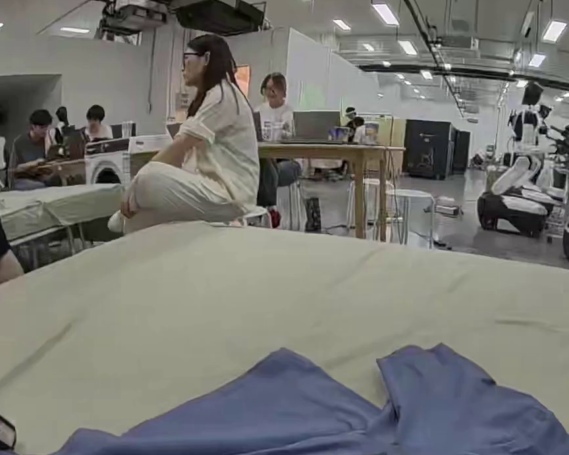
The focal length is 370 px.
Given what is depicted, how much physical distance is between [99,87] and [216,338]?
757.3 centimetres

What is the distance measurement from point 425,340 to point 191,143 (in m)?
1.219

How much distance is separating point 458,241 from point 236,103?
7.251 ft

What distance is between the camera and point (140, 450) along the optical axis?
1.021ft

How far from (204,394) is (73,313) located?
39.3 centimetres

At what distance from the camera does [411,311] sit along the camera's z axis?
0.597m

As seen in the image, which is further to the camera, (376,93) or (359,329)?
(376,93)

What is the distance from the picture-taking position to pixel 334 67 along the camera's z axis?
25.538ft

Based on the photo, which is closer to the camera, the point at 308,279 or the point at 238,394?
the point at 238,394

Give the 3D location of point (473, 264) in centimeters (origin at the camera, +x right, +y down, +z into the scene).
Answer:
(46.8, 8.4, 84.9)

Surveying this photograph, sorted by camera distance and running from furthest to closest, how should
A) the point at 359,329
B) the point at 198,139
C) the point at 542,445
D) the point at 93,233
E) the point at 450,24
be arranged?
the point at 450,24
the point at 93,233
the point at 198,139
the point at 359,329
the point at 542,445

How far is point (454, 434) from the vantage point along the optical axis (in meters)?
0.298

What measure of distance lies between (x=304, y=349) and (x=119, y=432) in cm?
26.8

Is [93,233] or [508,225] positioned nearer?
[93,233]

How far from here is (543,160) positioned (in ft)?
9.766

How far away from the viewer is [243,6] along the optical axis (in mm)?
6413

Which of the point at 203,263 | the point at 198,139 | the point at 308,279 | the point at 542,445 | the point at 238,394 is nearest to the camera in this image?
the point at 542,445

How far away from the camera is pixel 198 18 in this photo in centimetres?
639.0

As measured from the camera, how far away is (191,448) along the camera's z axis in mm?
315

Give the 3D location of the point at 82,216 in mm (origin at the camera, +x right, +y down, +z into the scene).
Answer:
(-1086, -94, 1878)

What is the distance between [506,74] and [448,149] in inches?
87.91

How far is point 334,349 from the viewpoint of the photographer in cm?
49.5

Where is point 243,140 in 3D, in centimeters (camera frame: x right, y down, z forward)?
(-18.2, -36.2, 157.4)
